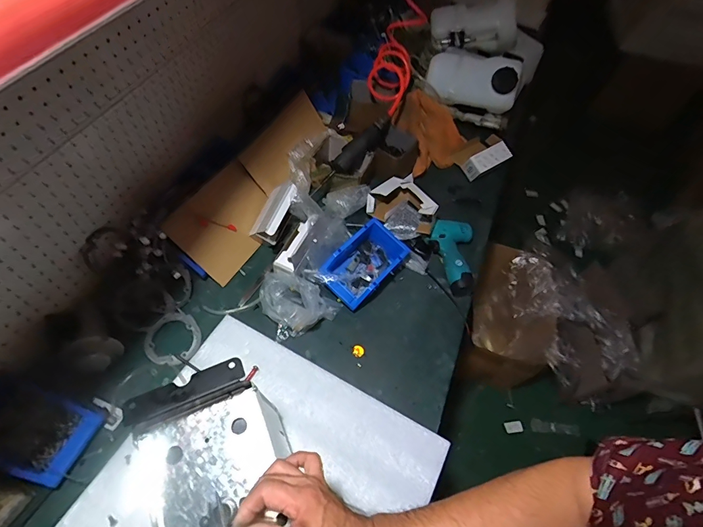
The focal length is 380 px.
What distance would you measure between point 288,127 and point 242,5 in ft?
0.951

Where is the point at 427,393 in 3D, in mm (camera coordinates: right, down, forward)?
(151, 260, 765)

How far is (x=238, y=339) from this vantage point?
0.781 meters

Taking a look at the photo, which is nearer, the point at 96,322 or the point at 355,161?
the point at 96,322

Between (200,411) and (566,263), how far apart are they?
4.745ft

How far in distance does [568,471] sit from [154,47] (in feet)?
2.927

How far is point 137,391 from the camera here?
72.3 cm

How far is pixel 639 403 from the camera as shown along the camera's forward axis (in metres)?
1.447

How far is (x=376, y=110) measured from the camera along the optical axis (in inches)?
45.37

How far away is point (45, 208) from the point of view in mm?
631

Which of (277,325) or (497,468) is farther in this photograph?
(497,468)

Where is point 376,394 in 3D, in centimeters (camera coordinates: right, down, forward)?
(4.8, 25.5, 74.8)

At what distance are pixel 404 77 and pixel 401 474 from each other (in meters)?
0.917

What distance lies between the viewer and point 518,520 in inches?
14.14

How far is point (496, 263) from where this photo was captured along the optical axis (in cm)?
150.8

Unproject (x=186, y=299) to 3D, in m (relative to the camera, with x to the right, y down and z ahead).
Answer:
(-0.350, 0.077, 0.816)

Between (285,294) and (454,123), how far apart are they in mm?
727

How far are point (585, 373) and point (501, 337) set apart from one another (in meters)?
0.311

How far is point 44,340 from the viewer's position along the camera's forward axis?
69.9 cm

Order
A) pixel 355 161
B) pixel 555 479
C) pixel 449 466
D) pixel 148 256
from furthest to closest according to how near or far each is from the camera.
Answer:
1. pixel 449 466
2. pixel 355 161
3. pixel 148 256
4. pixel 555 479

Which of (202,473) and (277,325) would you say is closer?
(202,473)

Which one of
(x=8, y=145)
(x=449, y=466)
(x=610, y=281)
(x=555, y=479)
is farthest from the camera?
(x=610, y=281)

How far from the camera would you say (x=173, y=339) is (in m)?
0.777
